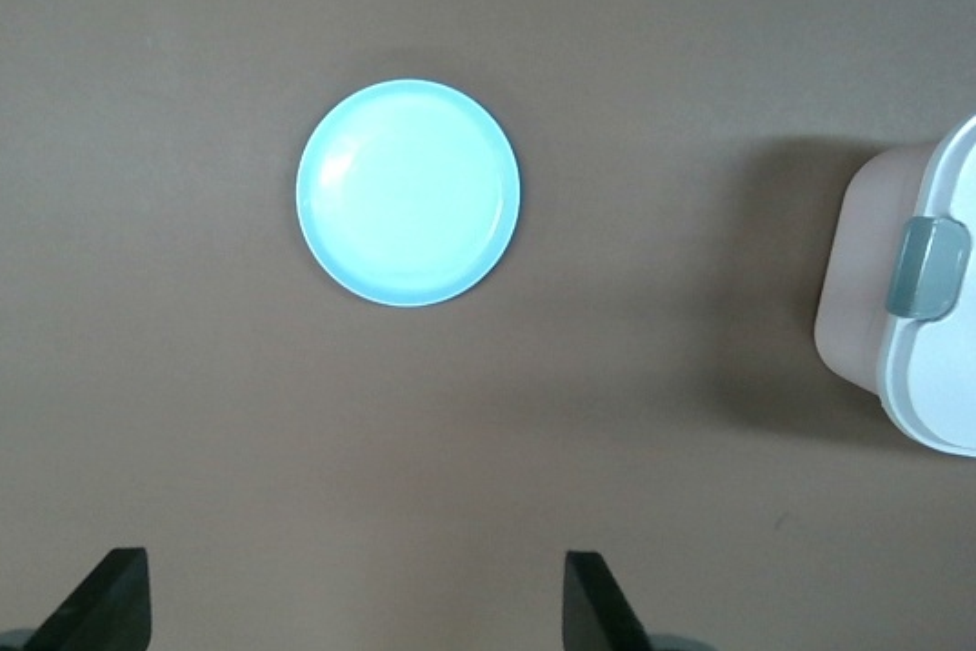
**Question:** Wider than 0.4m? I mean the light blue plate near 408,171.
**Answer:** no

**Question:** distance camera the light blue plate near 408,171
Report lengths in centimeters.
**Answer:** 59.2cm

